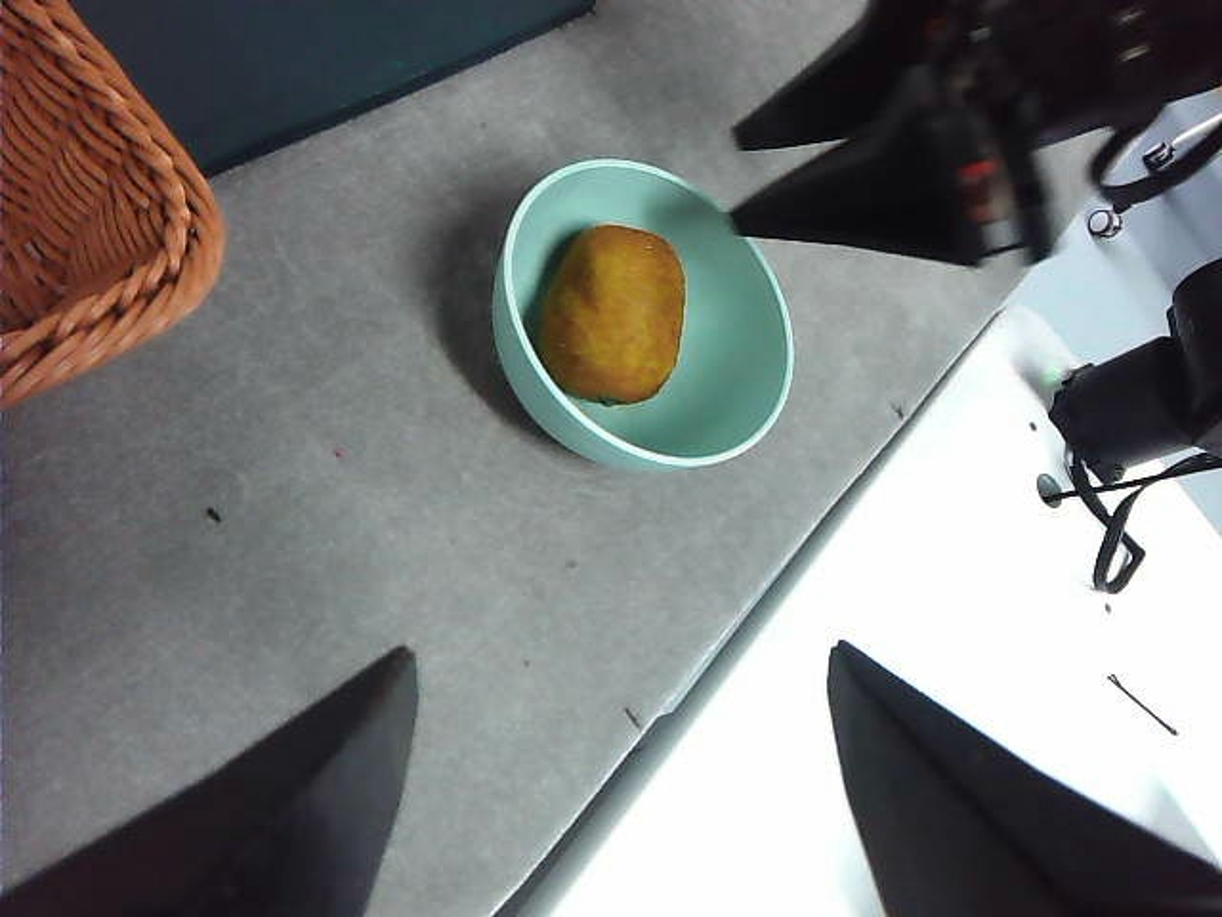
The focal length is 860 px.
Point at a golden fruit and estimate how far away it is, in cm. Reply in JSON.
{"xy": [611, 312], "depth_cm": 31.6}
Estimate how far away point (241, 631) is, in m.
0.265
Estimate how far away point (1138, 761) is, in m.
0.447
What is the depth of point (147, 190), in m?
0.235
